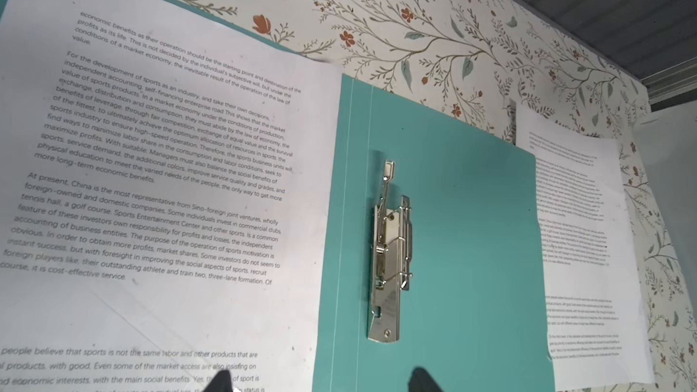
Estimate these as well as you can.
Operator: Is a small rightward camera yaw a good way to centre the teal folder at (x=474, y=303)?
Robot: Yes
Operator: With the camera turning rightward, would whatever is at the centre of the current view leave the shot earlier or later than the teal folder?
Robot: Earlier
